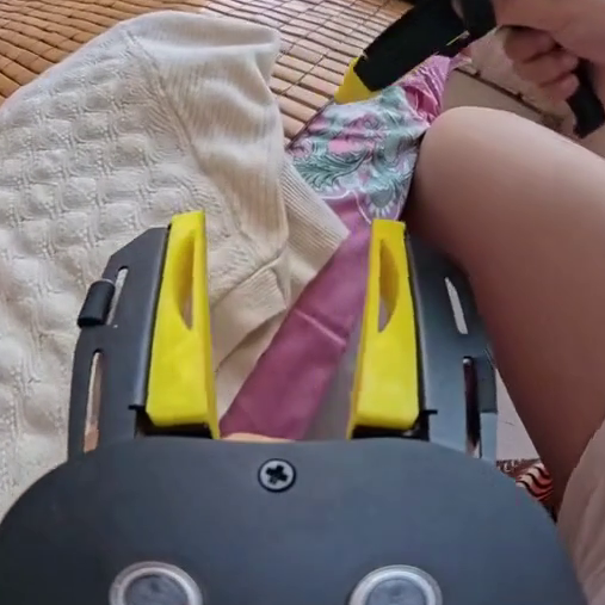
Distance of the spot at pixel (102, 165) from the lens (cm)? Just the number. 19.5
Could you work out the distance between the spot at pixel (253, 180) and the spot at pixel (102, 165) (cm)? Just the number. 11.0
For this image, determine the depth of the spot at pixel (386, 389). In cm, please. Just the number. 7.4
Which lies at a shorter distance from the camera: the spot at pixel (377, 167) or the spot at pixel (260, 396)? spot at pixel (260, 396)
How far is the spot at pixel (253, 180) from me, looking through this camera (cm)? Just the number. 21.0
